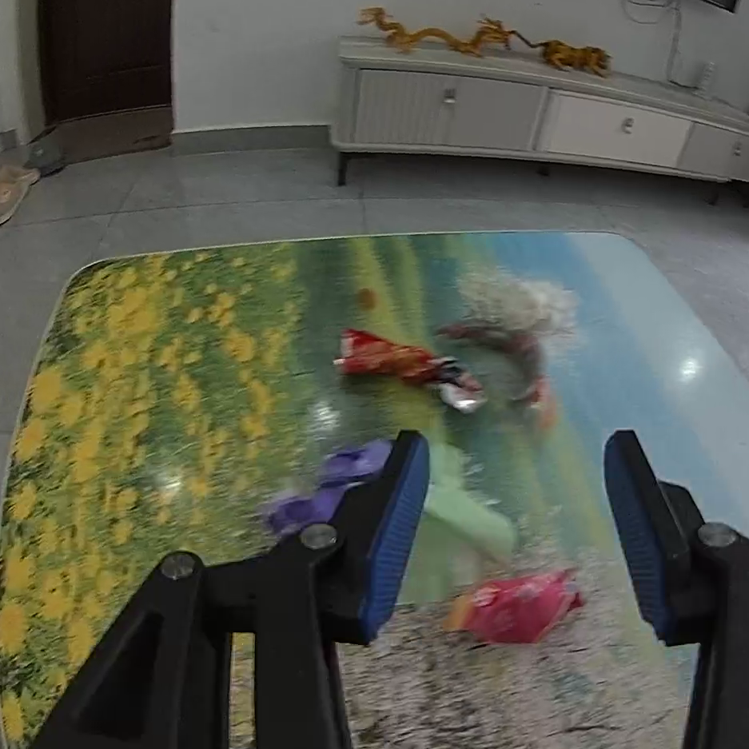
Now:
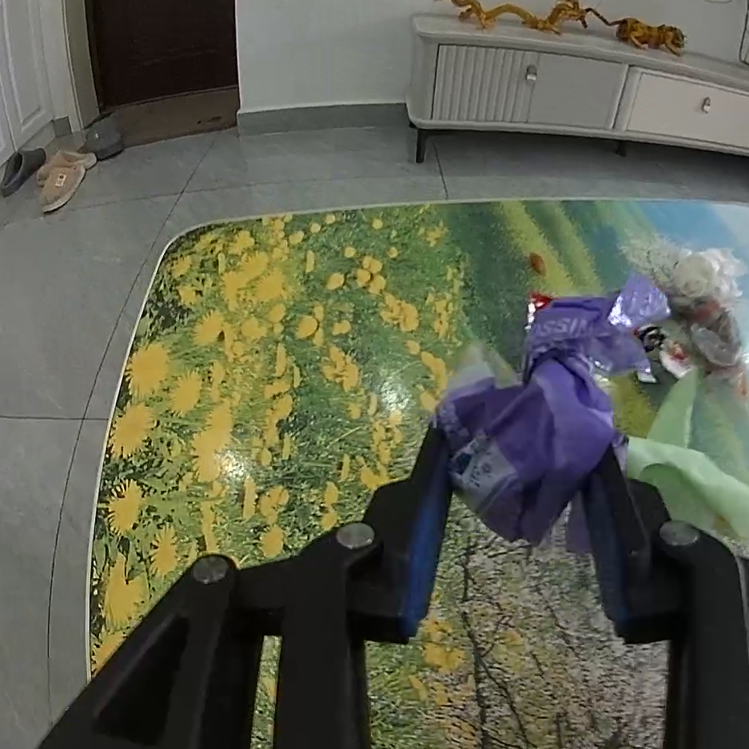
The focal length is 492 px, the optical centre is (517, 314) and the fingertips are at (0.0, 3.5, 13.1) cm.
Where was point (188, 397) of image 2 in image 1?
[72, 413]
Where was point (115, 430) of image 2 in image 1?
[20, 439]
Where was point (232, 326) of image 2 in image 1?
[110, 354]
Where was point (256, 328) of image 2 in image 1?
[127, 356]
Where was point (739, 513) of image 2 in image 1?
[496, 543]
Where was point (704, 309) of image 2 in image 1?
[517, 343]
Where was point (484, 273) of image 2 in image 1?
[319, 308]
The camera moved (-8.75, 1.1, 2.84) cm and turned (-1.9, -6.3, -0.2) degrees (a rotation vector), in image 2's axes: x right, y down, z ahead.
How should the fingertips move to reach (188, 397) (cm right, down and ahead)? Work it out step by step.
In image 1: (72, 413)
Lens distortion: too large to triangulate
Depth by eye ≈ 22.5 cm
Right of the camera ≈ -18.2 cm
Down from the camera ≈ 4.6 cm
From the fingertips = (right, down, depth) - fingertips = (-18.2, 4.6, 22.5) - (0.0, 3.5, 13.1) = (-18.2, 1.1, 9.4) cm
Would the fingertips close on that exact spot? no
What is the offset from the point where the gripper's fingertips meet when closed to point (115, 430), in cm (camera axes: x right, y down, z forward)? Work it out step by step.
In image 1: (20, 439)
Lens distortion: too large to triangulate
Depth by eye ≈ 19.8 cm
Right of the camera ≈ -22.2 cm
Down from the camera ≈ 6.4 cm
From the fingertips = (right, down, depth) - fingertips = (-22.2, 6.4, 19.8) - (0.0, 3.5, 13.1) = (-22.2, 2.9, 6.7) cm
Would the fingertips close on that exact spot? no
